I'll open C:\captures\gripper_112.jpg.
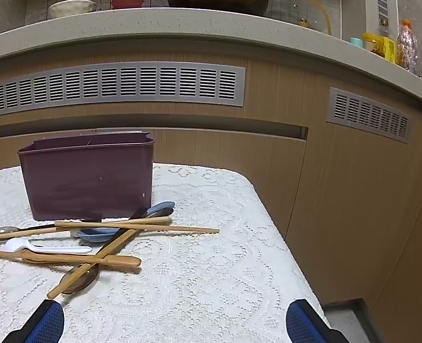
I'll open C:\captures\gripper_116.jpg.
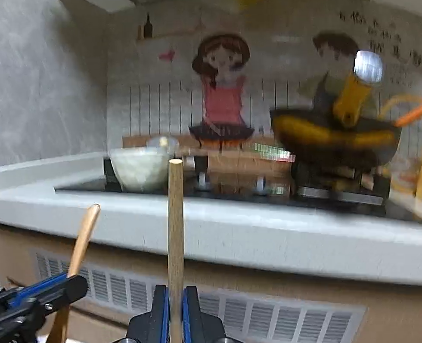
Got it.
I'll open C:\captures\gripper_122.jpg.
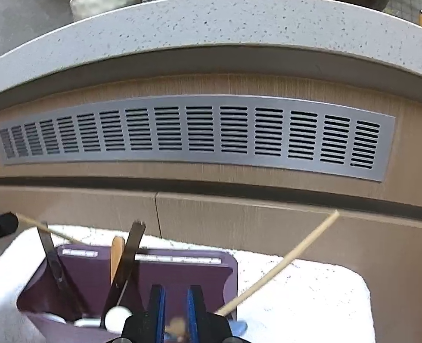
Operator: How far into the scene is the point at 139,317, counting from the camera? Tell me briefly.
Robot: The depth is 8.6 cm.
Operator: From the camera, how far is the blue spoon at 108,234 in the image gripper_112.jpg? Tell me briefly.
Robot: That's 30.2 cm.
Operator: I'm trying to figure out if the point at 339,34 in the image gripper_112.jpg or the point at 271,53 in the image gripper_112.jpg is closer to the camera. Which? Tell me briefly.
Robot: The point at 271,53 in the image gripper_112.jpg is nearer.
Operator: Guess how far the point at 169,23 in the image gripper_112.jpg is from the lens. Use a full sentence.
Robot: The camera is 43.0 cm from the point at 169,23 in the image gripper_112.jpg.
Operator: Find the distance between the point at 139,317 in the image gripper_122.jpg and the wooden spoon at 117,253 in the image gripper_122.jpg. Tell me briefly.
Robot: I'd say 14.1 cm.
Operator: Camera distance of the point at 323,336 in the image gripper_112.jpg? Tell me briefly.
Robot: 7.5 cm.
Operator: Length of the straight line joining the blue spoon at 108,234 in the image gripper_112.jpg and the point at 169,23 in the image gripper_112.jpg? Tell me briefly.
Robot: Looks like 37.7 cm.
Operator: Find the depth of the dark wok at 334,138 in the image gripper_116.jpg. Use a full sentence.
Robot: The camera is 43.2 cm from the dark wok at 334,138 in the image gripper_116.jpg.
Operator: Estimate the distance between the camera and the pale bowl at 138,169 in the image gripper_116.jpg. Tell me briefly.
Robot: Looks like 42.6 cm.
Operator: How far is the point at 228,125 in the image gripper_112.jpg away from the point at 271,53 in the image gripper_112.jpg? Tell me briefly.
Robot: That's roughly 17.8 cm.
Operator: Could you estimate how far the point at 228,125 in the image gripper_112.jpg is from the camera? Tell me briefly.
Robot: Roughly 54.0 cm.
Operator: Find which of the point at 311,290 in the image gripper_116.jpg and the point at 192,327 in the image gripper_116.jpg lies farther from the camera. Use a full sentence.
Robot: It would be the point at 311,290 in the image gripper_116.jpg.
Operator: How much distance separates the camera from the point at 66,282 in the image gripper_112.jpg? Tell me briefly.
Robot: Looks like 20.2 cm.
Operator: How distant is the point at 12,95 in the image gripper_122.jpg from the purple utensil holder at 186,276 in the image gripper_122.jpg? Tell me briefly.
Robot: Best guess: 37.4 cm.
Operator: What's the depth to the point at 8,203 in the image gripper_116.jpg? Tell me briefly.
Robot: 39.3 cm.
